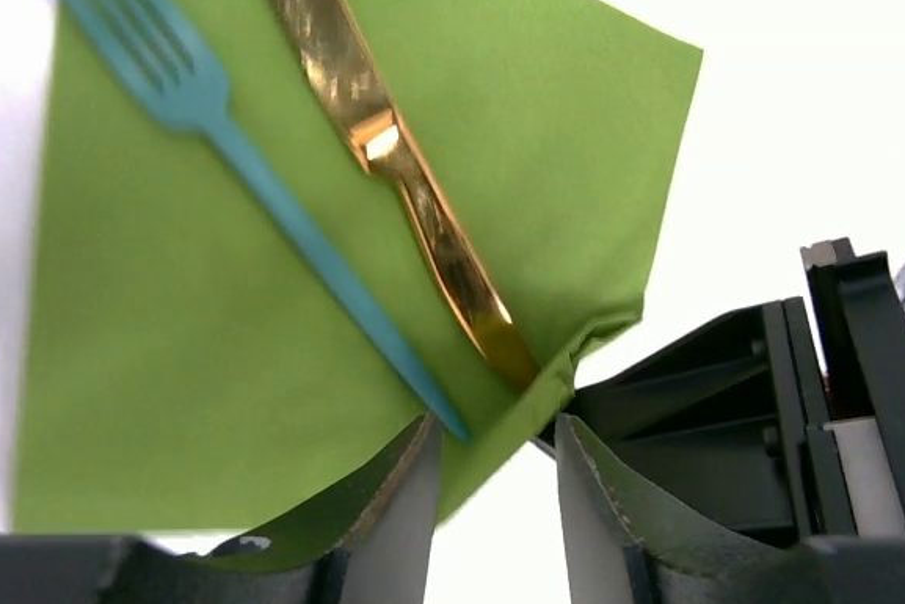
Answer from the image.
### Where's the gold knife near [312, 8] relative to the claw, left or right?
left

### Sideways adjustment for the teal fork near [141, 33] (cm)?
left: 8.8 cm

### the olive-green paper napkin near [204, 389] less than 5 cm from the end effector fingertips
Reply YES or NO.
NO

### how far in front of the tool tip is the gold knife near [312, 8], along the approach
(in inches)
3.9 in

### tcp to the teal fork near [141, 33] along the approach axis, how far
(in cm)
7.6 cm

